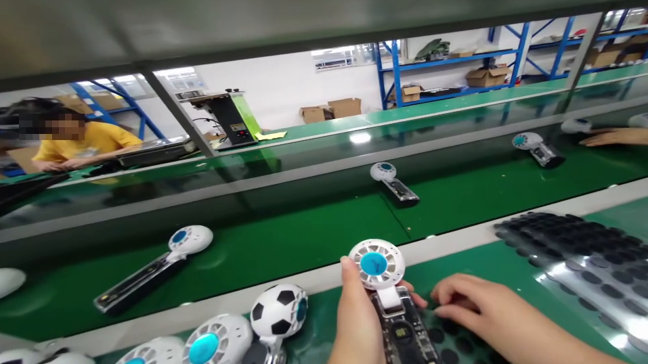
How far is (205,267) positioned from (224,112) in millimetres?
876

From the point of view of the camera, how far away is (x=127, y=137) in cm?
137.8

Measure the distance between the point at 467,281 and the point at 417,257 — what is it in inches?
4.26

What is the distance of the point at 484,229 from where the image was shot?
1.119 ft

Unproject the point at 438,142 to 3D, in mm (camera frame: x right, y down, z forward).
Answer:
(383, -176, 654)

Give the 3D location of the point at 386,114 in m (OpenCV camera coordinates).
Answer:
(0.894, -1.288, 2.799)

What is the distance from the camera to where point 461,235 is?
1.135 feet

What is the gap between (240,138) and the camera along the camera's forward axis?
107.7 centimetres

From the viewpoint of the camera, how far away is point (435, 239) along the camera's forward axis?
0.357 metres

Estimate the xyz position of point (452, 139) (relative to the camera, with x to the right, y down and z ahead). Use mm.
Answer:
(432, -189, 648)

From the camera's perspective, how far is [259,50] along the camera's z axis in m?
0.827

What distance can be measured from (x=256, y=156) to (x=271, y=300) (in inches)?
39.04

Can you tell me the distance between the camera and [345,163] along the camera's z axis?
66.5cm

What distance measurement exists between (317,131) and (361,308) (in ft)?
3.783

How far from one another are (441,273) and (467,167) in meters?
0.375

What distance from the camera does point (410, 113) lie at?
254.9 cm

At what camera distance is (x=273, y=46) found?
2.776 ft
